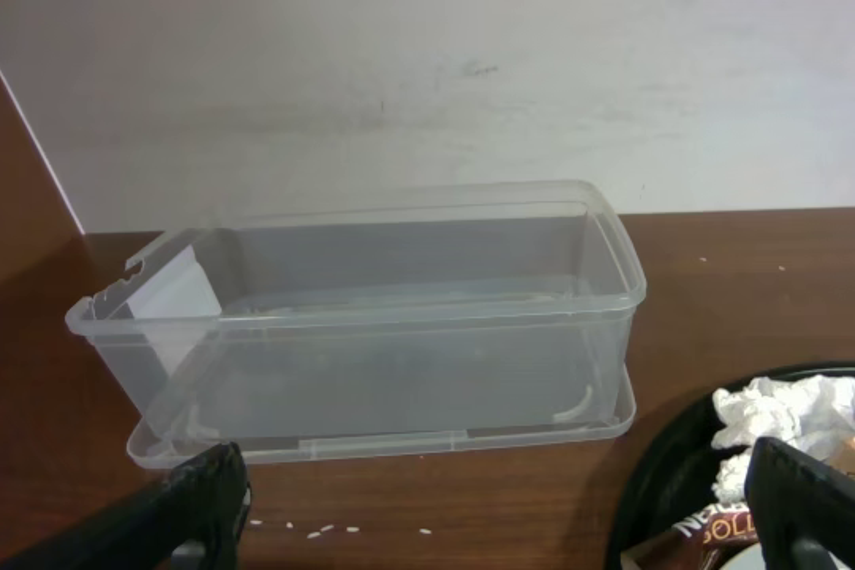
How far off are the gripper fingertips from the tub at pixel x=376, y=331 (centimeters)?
18.6 cm

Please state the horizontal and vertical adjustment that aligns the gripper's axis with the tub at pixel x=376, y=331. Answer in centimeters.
left: 6.5 cm, down: 6.8 cm

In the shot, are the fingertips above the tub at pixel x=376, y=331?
no

